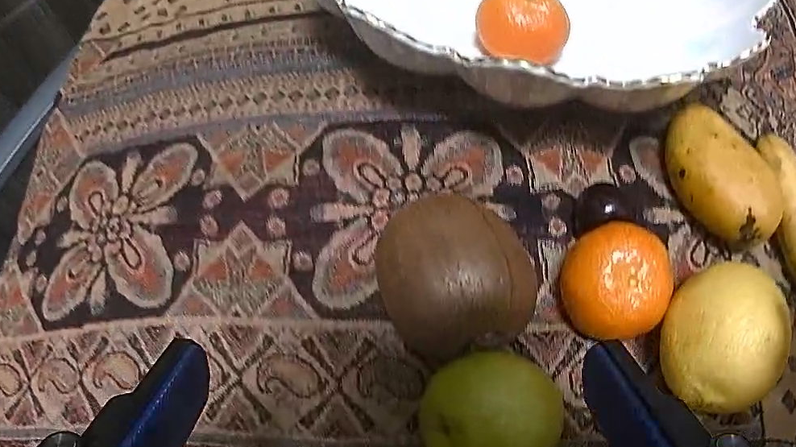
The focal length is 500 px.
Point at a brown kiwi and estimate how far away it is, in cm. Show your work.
Pixel: (452, 269)
Opposite edges: (436, 194), (473, 346)
Apparent size = √((473 - 436)² + (346 - 194)²) = 156 px
Real size ≈ 5.4 cm
Distance = focal length · real size / apparent size = 500 · 5.4 / 156 = 17.3 cm
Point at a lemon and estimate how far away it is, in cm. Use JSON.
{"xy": [725, 330], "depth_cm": 13.8}
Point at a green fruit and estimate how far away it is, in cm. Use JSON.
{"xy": [488, 411], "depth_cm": 13.8}
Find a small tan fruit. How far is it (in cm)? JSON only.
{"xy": [721, 181], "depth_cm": 18.1}
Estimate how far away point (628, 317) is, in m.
0.16
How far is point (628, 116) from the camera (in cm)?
23.3
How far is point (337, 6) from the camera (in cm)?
20.9
